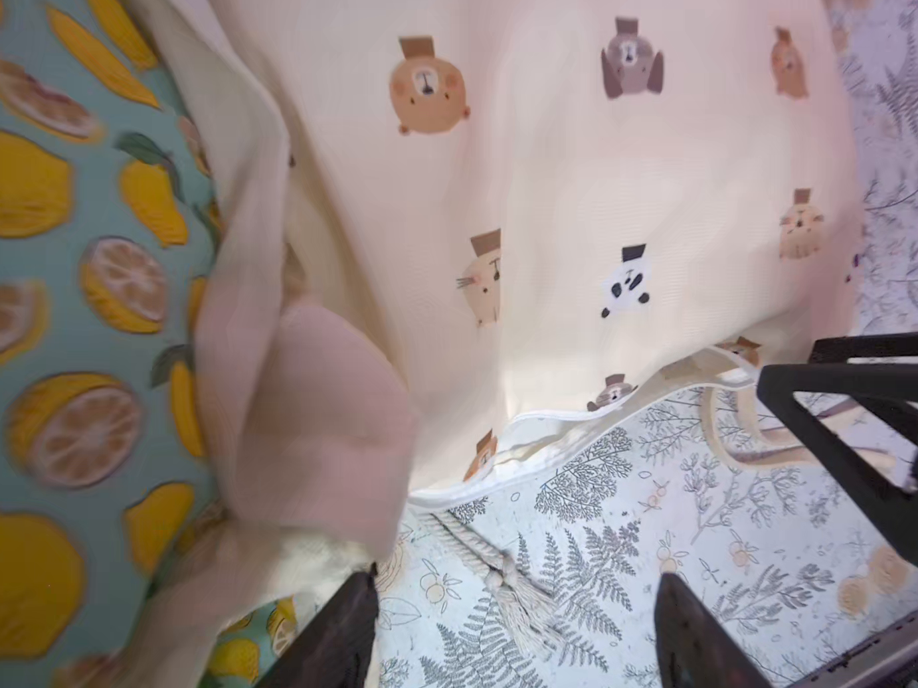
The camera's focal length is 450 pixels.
Input: A graduated filter darkens the photo progressively toward its top edge. Which of the tassel @ x=511, y=579 or the teal lemon pillowcase @ x=0, y=269 gets darkened more?
A: the teal lemon pillowcase
B: the tassel
Output: A
Input: Would sliding the teal lemon pillowcase @ x=0, y=269 rightward in the image start closing the horizontal gap to the tassel @ x=511, y=579?
A: yes
B: no
Output: A
Input: Which side of the teal lemon pillowcase @ x=0, y=269 is the tassel @ x=511, y=579 not on, left or right?
A: left
B: right
Output: A
Input: Suppose you skip the teal lemon pillowcase @ x=0, y=269 except when it is farther from the camera than the tassel @ x=511, y=579. Do you skip the teal lemon pillowcase @ x=0, y=269?
A: no
B: yes
Output: B
